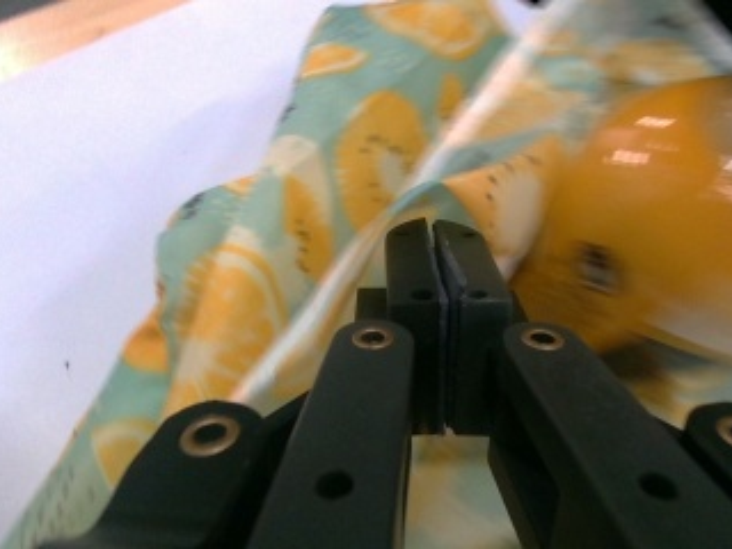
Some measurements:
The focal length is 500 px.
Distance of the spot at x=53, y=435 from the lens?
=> 169 millimeters
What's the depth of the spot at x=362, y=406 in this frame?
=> 63 millimeters
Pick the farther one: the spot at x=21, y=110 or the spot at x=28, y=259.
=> The spot at x=21, y=110
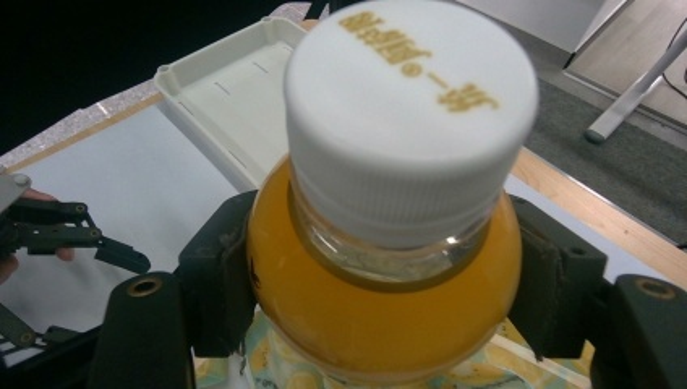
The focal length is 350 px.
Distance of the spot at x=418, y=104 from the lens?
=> 47 millimeters
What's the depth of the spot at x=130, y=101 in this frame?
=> 1389 millimeters
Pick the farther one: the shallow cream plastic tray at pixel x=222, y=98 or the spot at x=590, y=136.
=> The spot at x=590, y=136
